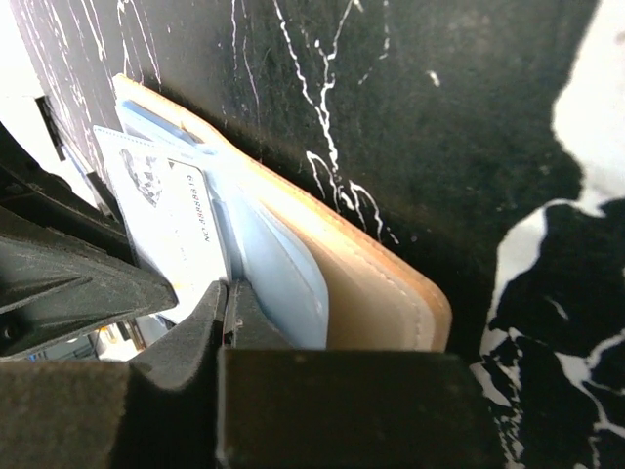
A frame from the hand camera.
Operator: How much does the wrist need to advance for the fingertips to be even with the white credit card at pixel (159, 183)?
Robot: 1.8 cm
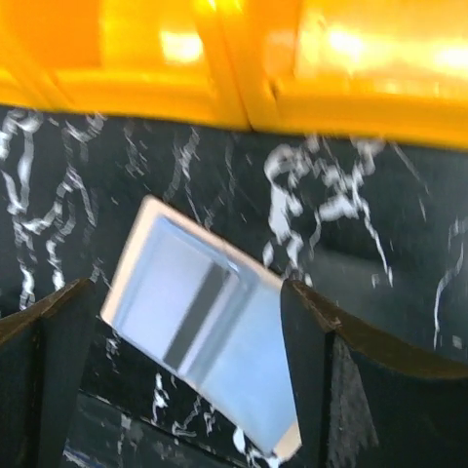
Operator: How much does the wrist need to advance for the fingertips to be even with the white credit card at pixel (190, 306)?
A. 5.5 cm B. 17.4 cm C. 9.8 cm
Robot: A
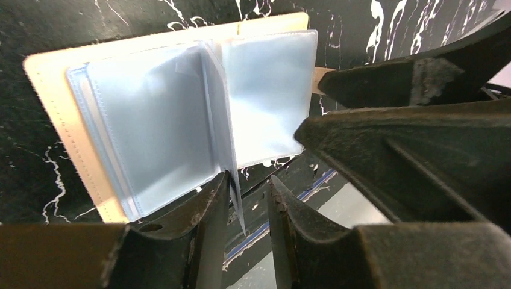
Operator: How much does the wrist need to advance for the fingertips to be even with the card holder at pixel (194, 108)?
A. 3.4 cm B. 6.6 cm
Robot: A
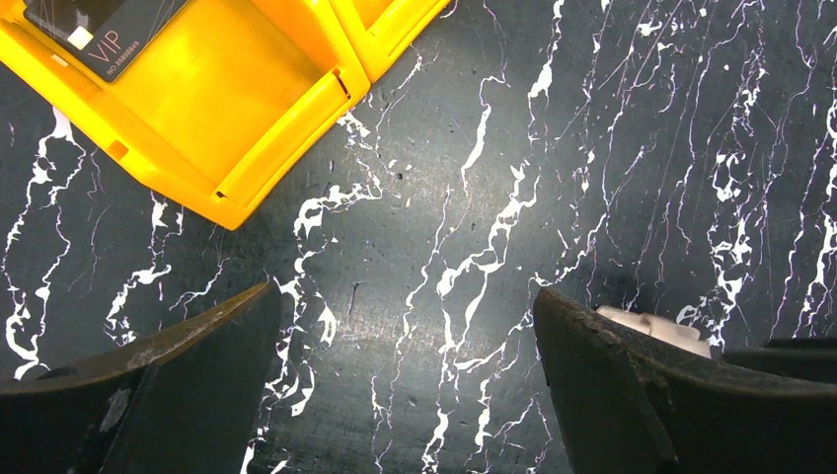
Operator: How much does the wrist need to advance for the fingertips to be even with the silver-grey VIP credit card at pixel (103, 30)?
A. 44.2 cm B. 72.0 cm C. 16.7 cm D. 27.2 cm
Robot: C
